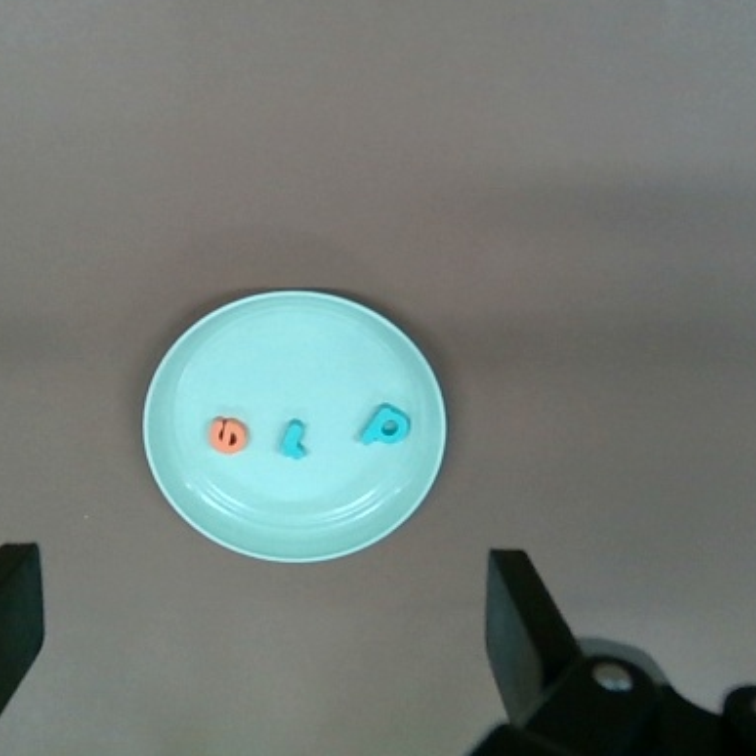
Quick sanity check: is the green plate seen at x=278, y=368 closer than 7 in to the end effector tips? True or false?
False.
